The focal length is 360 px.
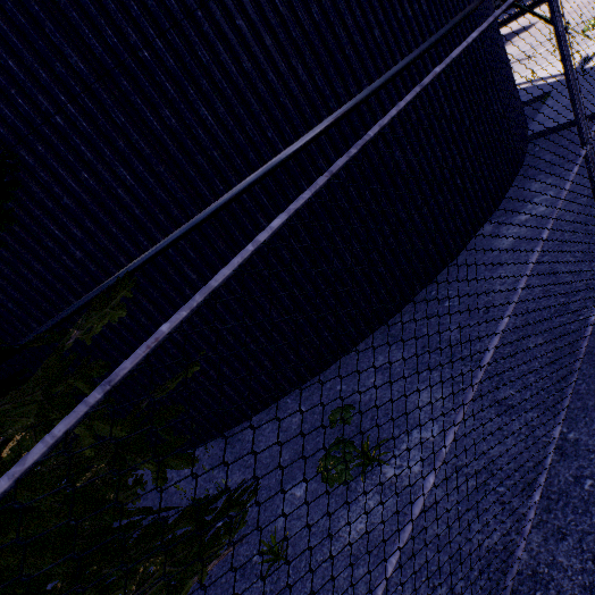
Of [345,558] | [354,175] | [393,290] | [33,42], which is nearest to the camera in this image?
[345,558]

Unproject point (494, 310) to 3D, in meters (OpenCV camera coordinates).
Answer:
(2.55, 0.17, 4.74)

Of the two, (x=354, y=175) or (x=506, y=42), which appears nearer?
(x=354, y=175)

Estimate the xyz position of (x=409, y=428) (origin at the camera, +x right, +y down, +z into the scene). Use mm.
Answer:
(1248, 1472, 4051)

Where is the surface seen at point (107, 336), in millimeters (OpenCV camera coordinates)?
(-2661, 552, 5028)

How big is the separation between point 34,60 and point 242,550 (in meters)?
5.64

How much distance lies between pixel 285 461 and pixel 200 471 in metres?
1.64

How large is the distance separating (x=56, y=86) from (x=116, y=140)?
0.72m

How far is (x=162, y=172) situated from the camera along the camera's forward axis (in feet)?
14.1

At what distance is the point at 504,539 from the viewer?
280cm

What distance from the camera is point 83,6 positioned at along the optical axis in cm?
367

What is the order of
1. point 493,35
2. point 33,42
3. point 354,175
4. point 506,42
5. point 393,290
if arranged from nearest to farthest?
1. point 33,42
2. point 354,175
3. point 393,290
4. point 493,35
5. point 506,42

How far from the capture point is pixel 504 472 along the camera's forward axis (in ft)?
10.4

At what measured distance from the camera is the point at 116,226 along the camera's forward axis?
14.5ft

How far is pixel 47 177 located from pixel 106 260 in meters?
1.08

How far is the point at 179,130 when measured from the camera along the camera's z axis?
4215mm

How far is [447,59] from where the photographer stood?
6.90ft

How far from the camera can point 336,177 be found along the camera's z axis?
4.96 m

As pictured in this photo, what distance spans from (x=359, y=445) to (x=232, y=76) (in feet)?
14.9

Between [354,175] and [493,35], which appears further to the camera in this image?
[493,35]

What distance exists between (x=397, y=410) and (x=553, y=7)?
4.07 meters

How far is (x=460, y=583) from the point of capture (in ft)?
8.97

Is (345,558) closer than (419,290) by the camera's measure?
Yes
